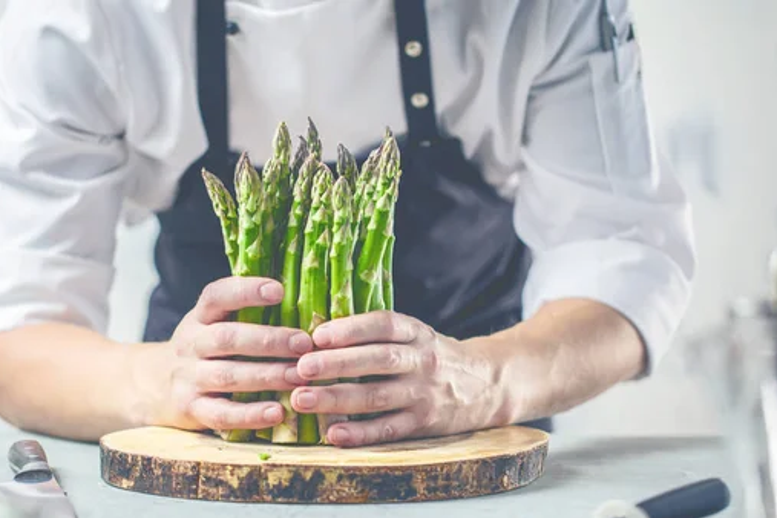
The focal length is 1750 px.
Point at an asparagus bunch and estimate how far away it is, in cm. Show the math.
Pixel: (310, 245)
Endpoints: (288, 442), (313, 123)
Span in pixels = sqrt((313 - 288)**2 + (442 - 123)**2) = 320 px
Physical span ~ 20.0 cm
Distance = focal length * physical span / span in pixels = 1750 * 20.0 / 320 = 109.4 cm
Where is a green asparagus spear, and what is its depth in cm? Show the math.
Pixel: (247, 253)
Endpoints: (244, 440), (247, 155)
Span in pixels = sqrt((247 - 244)**2 + (440 - 155)**2) = 285 px
Physical span ~ 17.7 cm
Distance = focal length * physical span / span in pixels = 1750 * 17.7 / 285 = 108.7 cm
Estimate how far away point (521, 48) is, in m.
1.303
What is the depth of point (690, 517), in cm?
92.4
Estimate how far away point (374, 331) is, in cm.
105.8
